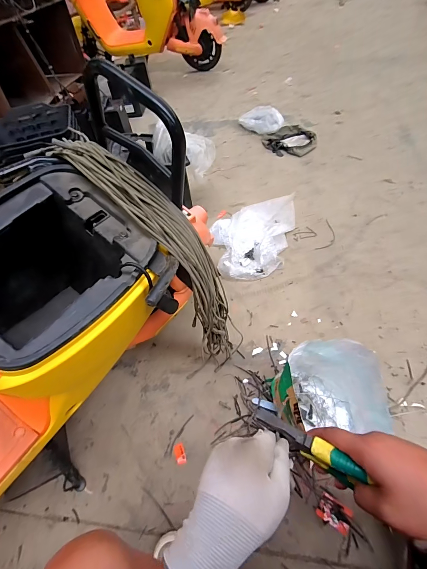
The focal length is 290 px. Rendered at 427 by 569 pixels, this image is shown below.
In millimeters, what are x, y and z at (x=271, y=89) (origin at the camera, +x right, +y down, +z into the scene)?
(424, -1425, 2118)

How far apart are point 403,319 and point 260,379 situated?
0.50m

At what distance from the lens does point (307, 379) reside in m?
0.79

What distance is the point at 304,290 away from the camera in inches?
40.80

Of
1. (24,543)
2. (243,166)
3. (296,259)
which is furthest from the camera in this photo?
(243,166)

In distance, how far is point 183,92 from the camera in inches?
83.06

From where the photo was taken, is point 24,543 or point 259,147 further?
point 259,147

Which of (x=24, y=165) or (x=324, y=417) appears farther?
(x=324, y=417)

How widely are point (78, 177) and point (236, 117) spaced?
5.680 feet

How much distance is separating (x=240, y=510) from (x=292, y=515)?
0.54 meters

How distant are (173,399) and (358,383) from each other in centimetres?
49.8

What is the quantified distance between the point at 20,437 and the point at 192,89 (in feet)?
7.73

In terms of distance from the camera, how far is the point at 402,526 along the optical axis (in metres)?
0.24

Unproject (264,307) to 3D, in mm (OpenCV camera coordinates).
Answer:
(177, 79, 1014)

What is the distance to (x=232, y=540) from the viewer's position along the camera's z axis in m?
0.25

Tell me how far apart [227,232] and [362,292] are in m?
0.56

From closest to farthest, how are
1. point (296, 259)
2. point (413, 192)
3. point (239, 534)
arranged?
point (239, 534) < point (296, 259) < point (413, 192)

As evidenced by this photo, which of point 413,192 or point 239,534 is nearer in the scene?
point 239,534

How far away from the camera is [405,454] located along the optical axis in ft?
0.84

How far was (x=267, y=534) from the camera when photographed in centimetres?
25.2

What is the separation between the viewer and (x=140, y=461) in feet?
2.49

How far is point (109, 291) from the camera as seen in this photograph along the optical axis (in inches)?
16.69

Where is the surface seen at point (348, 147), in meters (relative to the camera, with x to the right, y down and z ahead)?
(0.733, -0.741, 1.570)
